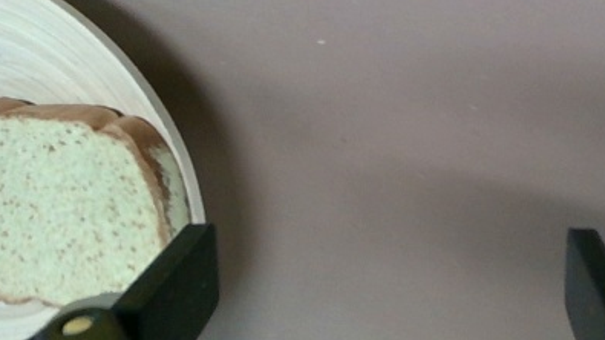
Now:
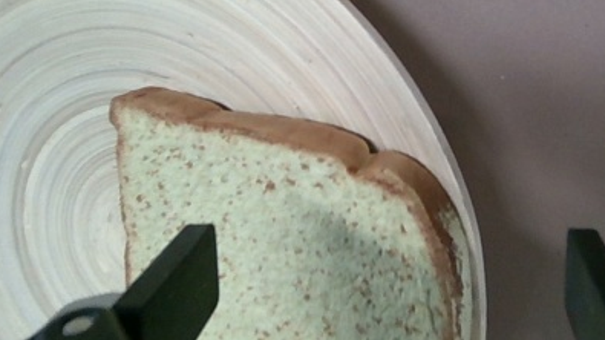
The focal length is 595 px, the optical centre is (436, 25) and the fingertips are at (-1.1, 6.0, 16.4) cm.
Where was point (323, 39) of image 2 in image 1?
[80, 48]
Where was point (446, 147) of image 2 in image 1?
[159, 108]
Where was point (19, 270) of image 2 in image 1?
out of view
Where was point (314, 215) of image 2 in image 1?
[78, 162]
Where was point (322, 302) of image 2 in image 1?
[91, 220]
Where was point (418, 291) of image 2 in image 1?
[141, 199]
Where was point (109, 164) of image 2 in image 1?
out of view
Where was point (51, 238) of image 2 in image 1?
out of view
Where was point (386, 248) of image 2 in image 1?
[119, 176]
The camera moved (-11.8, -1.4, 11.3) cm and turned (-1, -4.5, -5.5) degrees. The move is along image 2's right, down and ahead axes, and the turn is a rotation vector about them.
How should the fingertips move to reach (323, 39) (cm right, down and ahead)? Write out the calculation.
In image 1: (80, 48)
Lens distortion: small
Without the rotation = (80, 48) rotated by (1, 4.5, 5.5) degrees = (141, 6)
Parallax in x = 141 − 323 = -182 px
Pixels from centre = 141 − 436 = -295 px
Depth = (focal length × move right − pixels from centre × move ahead) ÷ parallax = (595 × (-11.8) − (-295) × 11.3) ÷ (-182) = (-7021 − (-3333.5)) ÷ (-182) = -3687.5 ÷ (-182) = 20.3 cm
Right of the camera = (x − centre x) × depth ÷ focal length = (323 − 436) × 20.3 ÷ 595 = -3.9 cm
Down from the camera = (y − centre y) × depth ÷ focal length = (39 − 25) × 20.3 ÷ 595 = 0.5 cm
Offset = (right, down, depth) − fingertips = (-3.9, 0.5, 20.3) − (-1.1, 6.0, 16.4) = (-2.8, -5.5, 3.9) cm
Would closing now pinch that exact spot? no
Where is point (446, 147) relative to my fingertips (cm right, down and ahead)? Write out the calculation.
In image 1: (159, 108)
Lens distortion: small
Without the rotation = (159, 108) rotated by (1, 4.5, 5.5) degrees = (208, 71)
Parallax in x = 208 − 446 = -238 px
Pixels from centre = 208 − 436 = -228 px
Depth = (focal length × move right − pixels from centre × move ahead) ÷ parallax = (595 × (-11.8) − (-228) × 11.3) ÷ (-238) = (-7021 − (-2576.4)) ÷ (-238) = -4444.6 ÷ (-238) = 18.7 cm
Right of the camera = (x − centre x) × depth ÷ focal length = (446 − 436) × 18.7 ÷ 595 = 0.3 cm
Down from the camera = (y − centre y) × depth ÷ focal length = (147 − 25) × 18.7 ÷ 595 = 3.8 cm
Offset = (right, down, depth) − fingertips = (0.3, 3.8, 18.7) − (-1.1, 6.0, 16.4) = (1.4, -2.2, 2.3) cm
Would closing now pinch that exact spot? no
